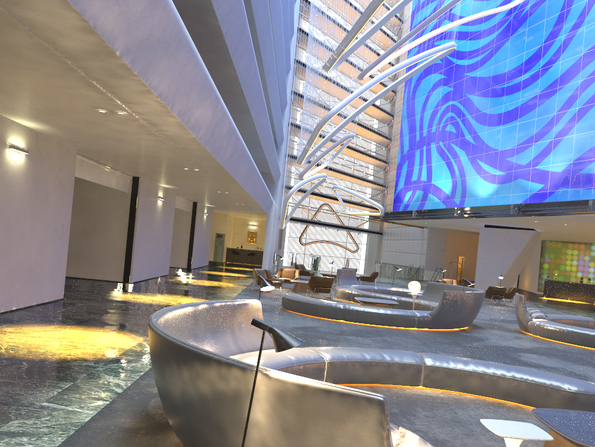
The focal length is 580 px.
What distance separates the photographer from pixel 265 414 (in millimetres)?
3297

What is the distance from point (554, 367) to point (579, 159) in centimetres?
1937

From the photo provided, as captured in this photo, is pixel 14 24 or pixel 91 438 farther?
pixel 14 24

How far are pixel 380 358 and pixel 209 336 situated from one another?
92.3 inches

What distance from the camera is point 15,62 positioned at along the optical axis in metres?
6.46

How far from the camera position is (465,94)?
1438 inches

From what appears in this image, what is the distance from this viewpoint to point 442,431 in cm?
572

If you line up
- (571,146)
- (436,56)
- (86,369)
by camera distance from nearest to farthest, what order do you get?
(86,369), (571,146), (436,56)

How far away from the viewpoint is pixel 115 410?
17.7ft

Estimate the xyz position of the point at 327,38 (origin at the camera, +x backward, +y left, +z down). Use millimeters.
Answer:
(-51525, -2602, -16267)

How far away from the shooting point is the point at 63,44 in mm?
5651

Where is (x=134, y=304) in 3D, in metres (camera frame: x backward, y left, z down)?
(-13.39, 3.83, 1.89)

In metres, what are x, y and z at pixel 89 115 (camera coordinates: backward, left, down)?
(-9.12, 3.27, -1.70)

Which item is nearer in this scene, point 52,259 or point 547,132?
point 52,259

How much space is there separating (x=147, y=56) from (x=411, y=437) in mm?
5027

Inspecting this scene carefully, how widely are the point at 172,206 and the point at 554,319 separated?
14704 mm

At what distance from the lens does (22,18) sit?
5.03 m

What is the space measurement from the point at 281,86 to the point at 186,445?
3322 centimetres

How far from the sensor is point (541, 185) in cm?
2897

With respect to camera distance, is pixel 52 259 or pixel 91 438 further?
pixel 52 259

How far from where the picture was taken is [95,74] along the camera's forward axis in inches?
262

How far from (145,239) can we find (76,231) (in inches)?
90.2

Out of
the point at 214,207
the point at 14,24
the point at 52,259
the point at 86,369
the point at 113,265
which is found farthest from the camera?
the point at 214,207
